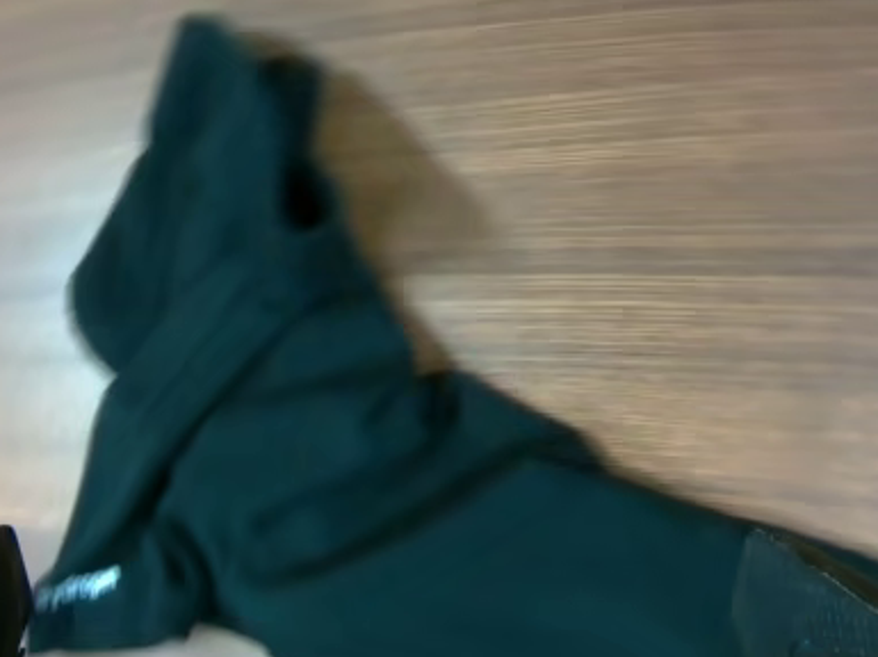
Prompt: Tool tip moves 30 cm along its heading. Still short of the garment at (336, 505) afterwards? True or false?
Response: False

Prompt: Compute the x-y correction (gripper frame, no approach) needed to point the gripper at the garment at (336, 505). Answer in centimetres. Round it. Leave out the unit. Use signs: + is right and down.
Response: (-3, 17)

